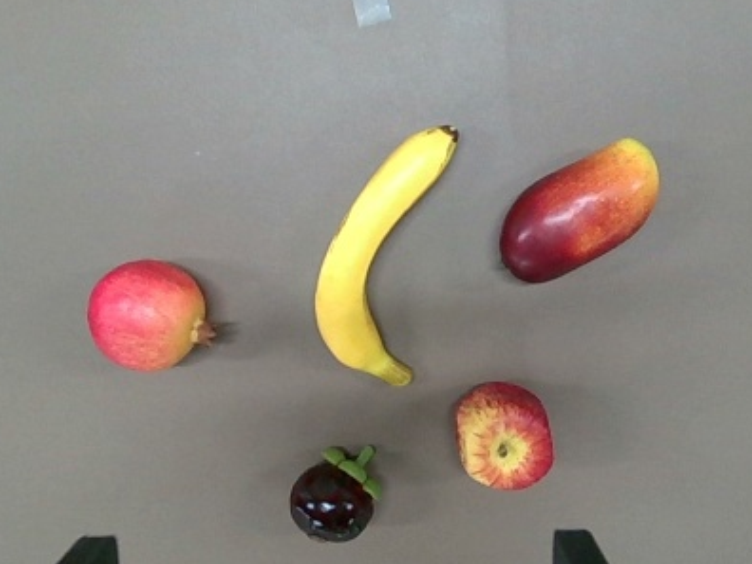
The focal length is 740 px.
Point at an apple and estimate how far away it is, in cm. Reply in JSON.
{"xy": [506, 445], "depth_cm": 49.5}
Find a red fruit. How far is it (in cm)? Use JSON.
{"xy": [147, 321], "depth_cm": 48.5}
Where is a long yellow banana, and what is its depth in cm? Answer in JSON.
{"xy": [416, 160], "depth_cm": 49.7}
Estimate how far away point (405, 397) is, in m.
0.557
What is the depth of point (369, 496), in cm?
53.4
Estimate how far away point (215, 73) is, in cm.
52.0
